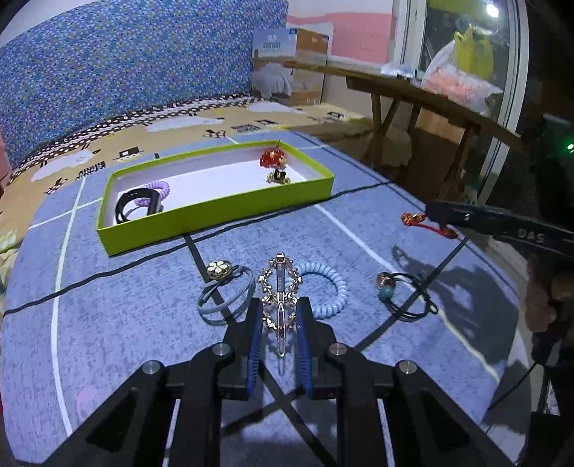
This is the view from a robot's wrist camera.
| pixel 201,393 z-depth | 5.3 cm |
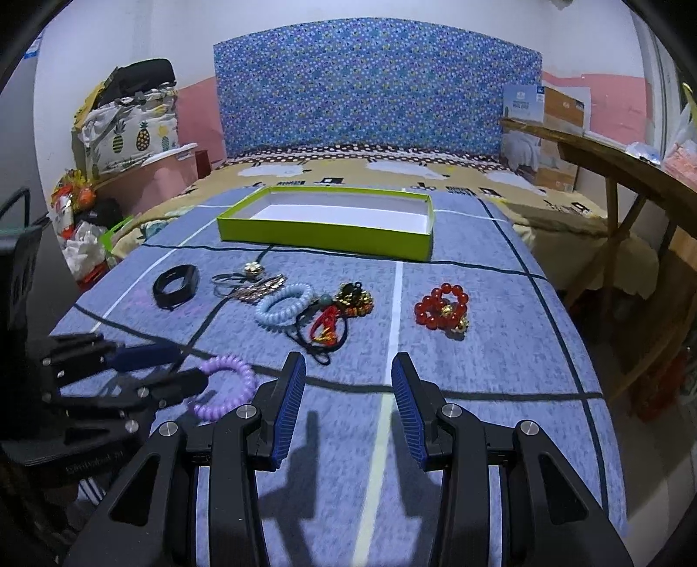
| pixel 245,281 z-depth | 26.4 cm |
